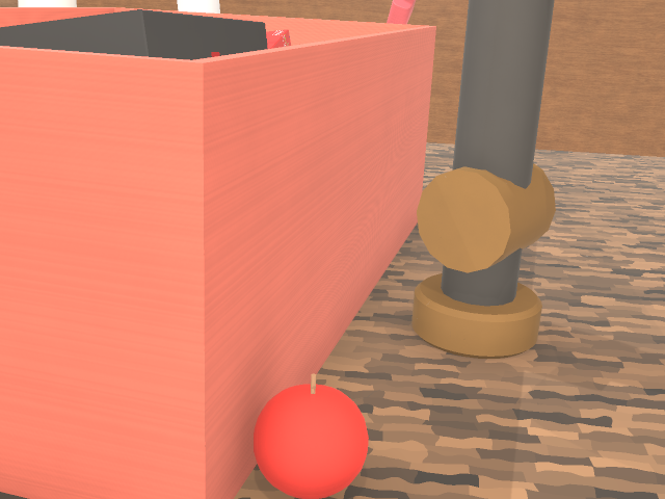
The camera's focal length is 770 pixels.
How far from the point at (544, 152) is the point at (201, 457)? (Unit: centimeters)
113.9 cm
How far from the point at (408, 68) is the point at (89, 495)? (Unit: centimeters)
48.5 cm
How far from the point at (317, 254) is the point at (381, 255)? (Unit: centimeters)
22.3 cm
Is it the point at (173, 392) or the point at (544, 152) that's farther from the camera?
the point at (544, 152)
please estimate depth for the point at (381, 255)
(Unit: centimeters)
70.6 cm
